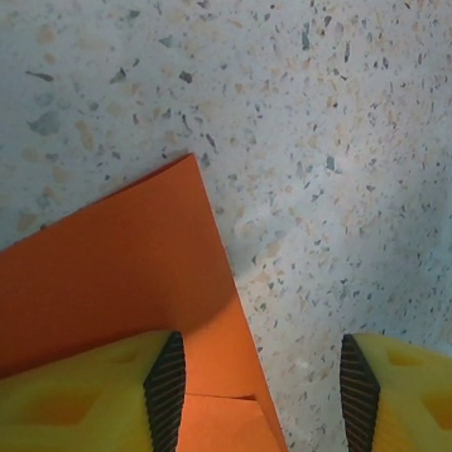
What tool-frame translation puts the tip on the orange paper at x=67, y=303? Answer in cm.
Using the gripper's own axes, the move from the fingertips to the orange paper at x=67, y=303 is 3.2 centimetres left, 1.8 centimetres up and 0.7 centimetres back.
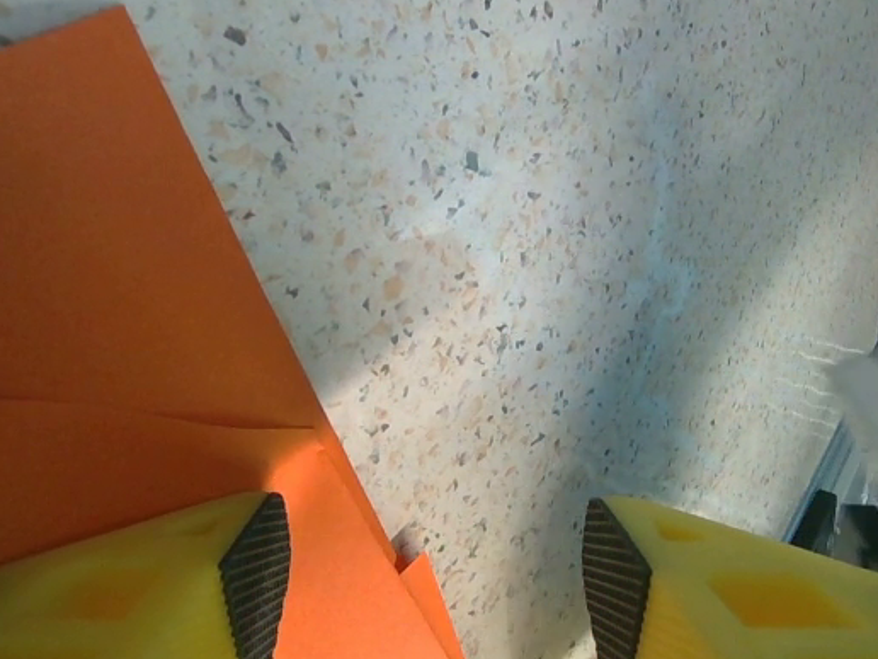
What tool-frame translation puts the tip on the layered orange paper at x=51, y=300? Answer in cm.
Using the gripper's own axes, the move from the fingertips to the layered orange paper at x=51, y=300 is 4.1 centimetres left, 3.9 centimetres up and 0.6 centimetres back.
